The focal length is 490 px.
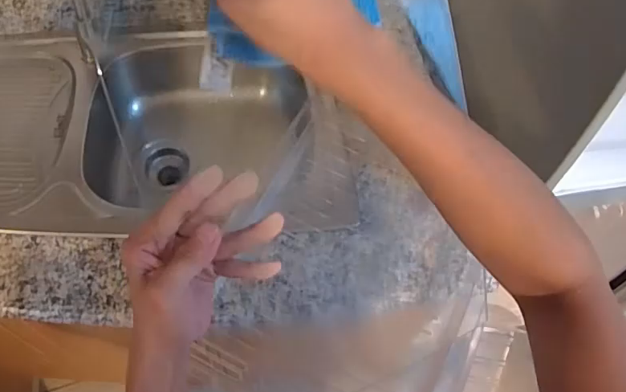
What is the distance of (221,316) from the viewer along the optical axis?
1.973 feet

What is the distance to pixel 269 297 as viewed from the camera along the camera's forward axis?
2.028 feet

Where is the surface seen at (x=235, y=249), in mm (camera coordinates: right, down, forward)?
(-55, 40, 353)

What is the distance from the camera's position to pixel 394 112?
0.870 feet

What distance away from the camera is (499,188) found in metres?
0.27

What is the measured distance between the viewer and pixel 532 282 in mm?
279

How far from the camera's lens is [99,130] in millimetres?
800

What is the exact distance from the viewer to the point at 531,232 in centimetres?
26.8

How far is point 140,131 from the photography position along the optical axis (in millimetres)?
871

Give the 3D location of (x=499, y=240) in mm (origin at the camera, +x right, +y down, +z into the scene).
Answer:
(110, 30, 278)

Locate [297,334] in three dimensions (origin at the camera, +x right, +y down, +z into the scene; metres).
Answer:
(-0.018, 0.175, 0.599)

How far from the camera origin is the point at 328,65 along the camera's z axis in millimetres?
261
